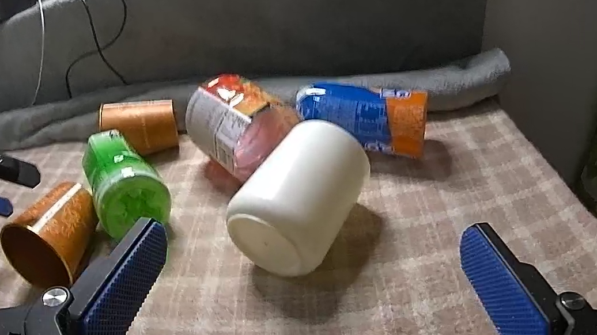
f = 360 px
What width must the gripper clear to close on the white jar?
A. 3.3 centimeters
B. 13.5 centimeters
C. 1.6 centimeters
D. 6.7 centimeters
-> D
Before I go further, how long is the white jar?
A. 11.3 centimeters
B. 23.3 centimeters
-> A
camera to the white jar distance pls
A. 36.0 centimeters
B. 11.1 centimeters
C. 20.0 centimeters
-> C
